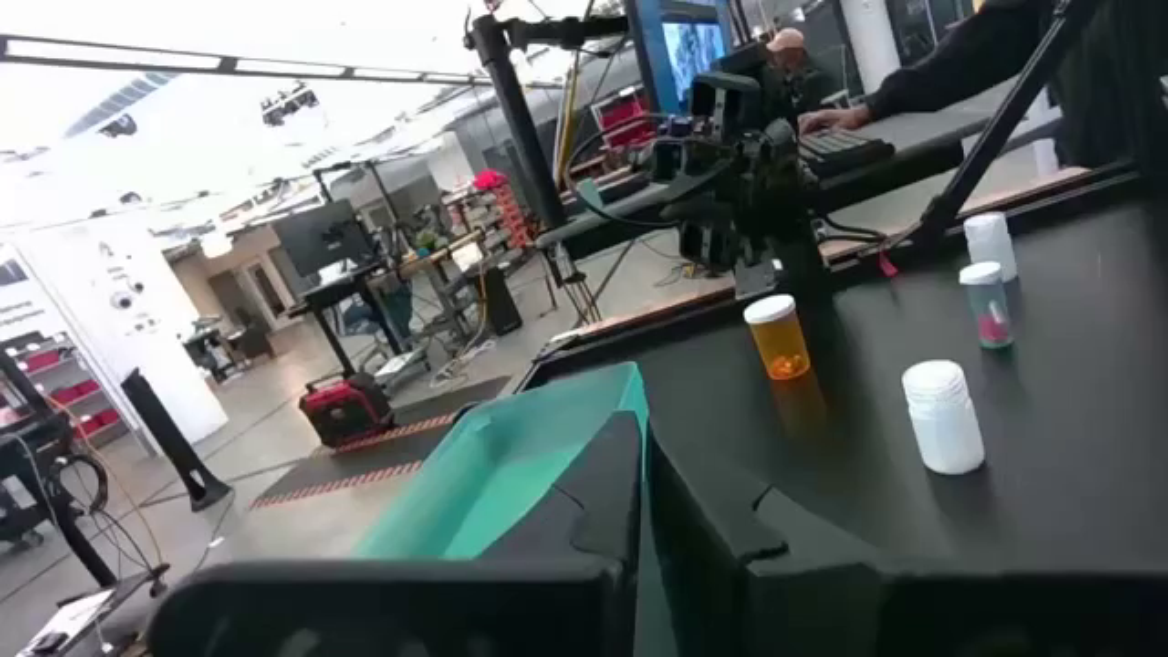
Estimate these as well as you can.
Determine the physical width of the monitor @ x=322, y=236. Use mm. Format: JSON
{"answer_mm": 485}
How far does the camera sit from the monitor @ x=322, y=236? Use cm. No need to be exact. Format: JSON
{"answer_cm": 366}
